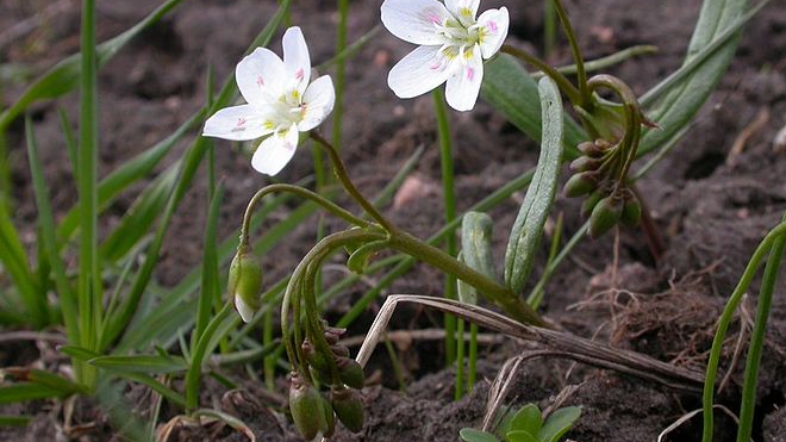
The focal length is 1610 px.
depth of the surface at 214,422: 20.7 cm
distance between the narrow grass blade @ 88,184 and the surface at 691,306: 8.2 cm
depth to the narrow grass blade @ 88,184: 21.6 cm
